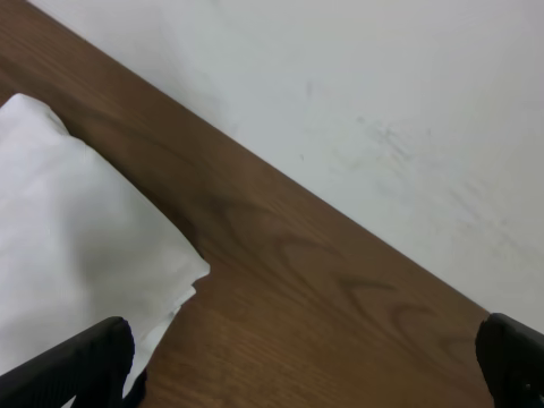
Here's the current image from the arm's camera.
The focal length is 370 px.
how far is the spot at (422, 359) from the spot at (268, 343) in real life
No need to be exact. Answer: 25 cm
How far does the spot at (142, 345) lie from the point of view of this shot? No need to be exact. Answer: 29 cm
What distance is the spot at (268, 343) from the camera at? No need to be exact. Answer: 39 cm
